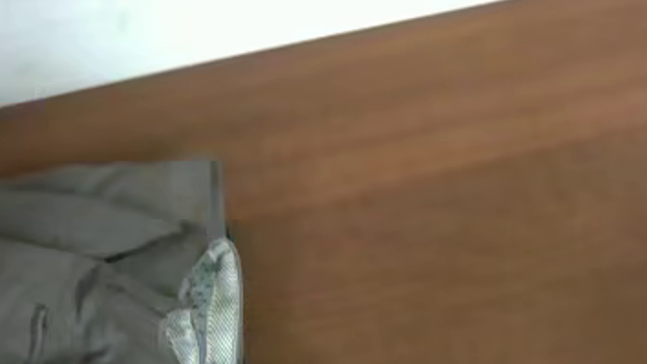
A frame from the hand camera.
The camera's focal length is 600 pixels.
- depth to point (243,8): 19 inches
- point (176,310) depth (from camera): 14 inches
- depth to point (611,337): 15 inches
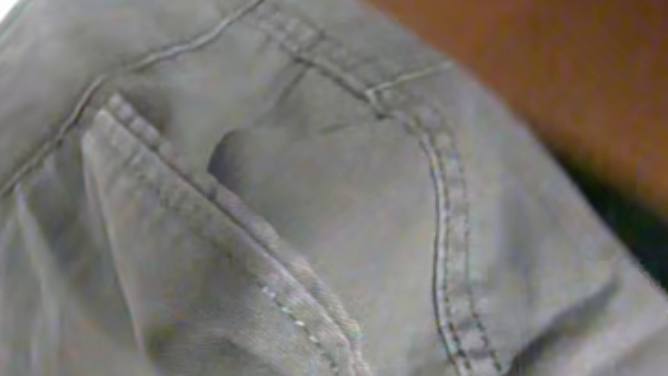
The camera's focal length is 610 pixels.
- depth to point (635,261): 10 inches
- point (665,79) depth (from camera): 11 inches
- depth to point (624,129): 11 inches
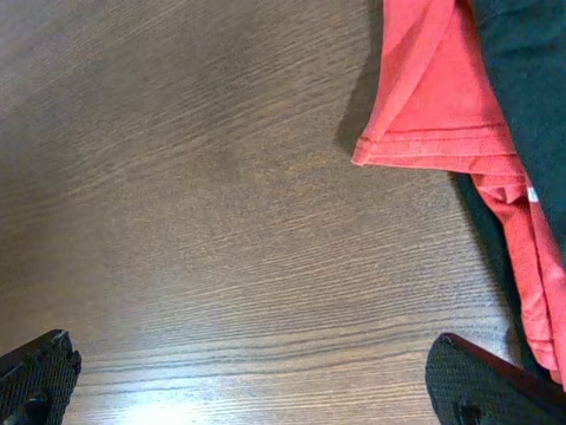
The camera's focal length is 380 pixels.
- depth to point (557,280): 8 inches
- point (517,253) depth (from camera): 8 inches
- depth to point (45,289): 13 inches
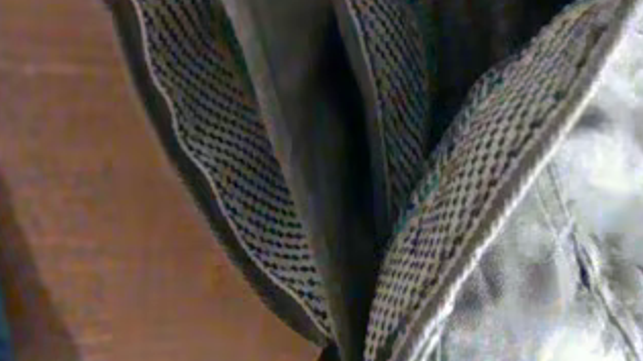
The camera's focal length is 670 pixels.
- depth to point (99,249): 8 inches
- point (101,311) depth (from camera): 8 inches
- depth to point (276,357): 9 inches
